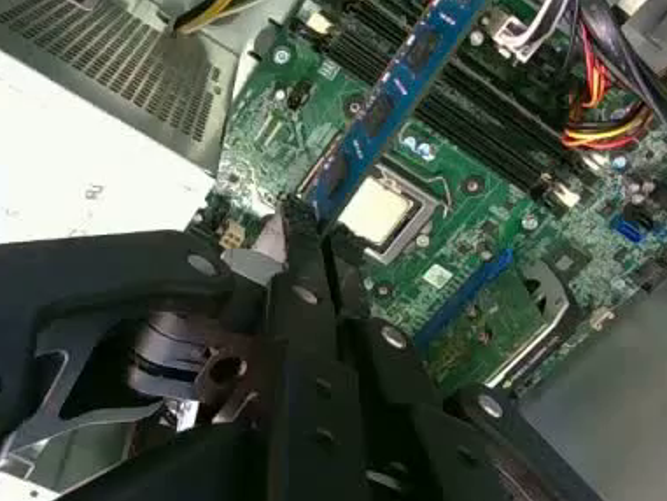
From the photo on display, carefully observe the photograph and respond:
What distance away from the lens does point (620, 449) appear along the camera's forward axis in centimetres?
36.2

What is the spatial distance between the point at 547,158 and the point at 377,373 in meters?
0.27

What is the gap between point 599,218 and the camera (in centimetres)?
38.0

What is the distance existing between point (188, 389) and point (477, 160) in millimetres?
275

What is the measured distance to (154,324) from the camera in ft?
0.35

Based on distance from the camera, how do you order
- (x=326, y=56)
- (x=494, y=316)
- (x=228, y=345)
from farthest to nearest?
(x=494, y=316) → (x=326, y=56) → (x=228, y=345)

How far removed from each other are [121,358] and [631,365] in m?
0.34

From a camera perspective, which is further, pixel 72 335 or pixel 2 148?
pixel 2 148

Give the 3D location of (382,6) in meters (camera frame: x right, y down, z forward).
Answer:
(0.021, -0.106, 0.315)

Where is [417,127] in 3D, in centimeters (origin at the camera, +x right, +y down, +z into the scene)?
(4.0, -6.0, 35.1)

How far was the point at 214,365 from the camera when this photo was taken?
0.11 metres

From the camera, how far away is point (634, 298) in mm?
405

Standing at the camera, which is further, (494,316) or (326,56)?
(494,316)

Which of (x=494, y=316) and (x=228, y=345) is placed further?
(x=494, y=316)

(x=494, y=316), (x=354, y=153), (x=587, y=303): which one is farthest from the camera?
(x=587, y=303)

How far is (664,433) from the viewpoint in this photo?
1.136 feet

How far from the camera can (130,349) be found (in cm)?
10.6

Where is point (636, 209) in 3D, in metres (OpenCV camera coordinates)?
(0.155, -0.020, 0.377)

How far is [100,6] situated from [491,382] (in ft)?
0.79

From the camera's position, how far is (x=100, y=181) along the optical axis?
0.20 meters

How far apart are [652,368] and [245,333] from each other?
1.043ft

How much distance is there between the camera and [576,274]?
1.299 ft

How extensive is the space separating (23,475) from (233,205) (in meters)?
0.17
